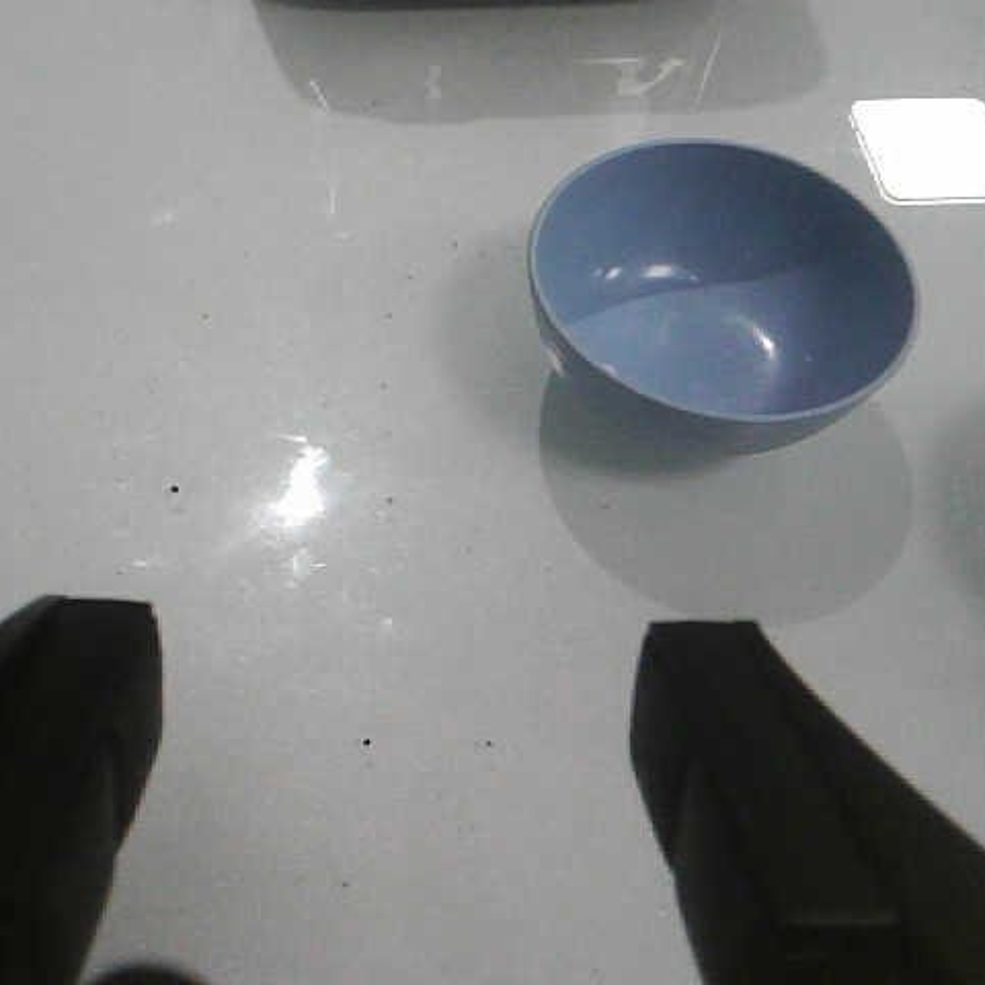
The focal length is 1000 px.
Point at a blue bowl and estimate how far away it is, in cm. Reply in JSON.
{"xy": [725, 298], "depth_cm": 41.6}
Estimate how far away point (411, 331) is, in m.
0.411
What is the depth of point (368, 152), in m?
0.473
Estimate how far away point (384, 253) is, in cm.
43.6
